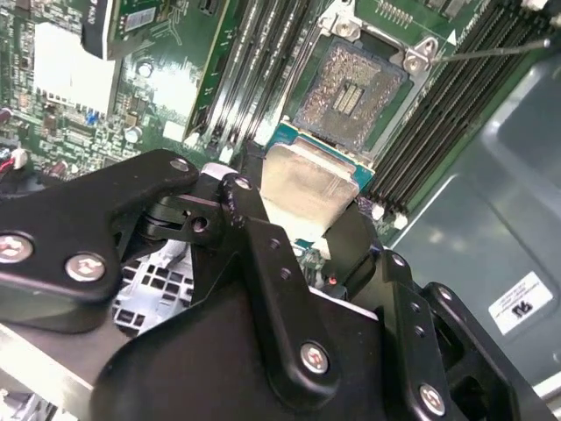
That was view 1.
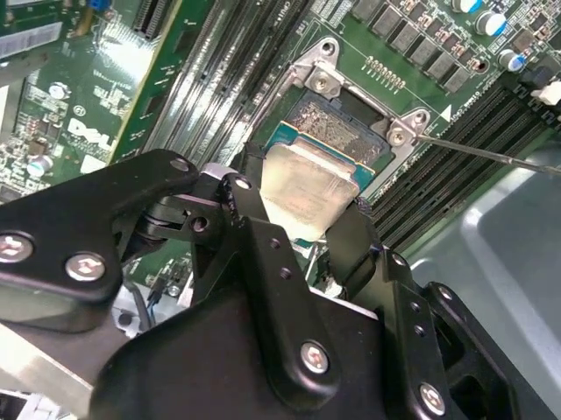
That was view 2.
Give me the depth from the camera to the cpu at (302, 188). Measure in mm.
145
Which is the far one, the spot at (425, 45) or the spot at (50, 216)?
spot at (425, 45)
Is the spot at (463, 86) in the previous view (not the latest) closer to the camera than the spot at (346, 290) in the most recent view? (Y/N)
N
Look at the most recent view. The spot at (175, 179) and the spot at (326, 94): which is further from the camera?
spot at (326, 94)
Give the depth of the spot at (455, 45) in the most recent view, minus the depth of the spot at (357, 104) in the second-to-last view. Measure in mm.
-70
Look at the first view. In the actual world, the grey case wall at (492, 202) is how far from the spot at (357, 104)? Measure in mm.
99
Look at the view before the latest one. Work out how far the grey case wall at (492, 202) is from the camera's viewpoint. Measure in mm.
202
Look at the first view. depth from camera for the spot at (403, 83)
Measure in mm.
212
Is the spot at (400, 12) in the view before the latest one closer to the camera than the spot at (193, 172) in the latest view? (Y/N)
N
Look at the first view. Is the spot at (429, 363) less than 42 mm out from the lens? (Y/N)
N
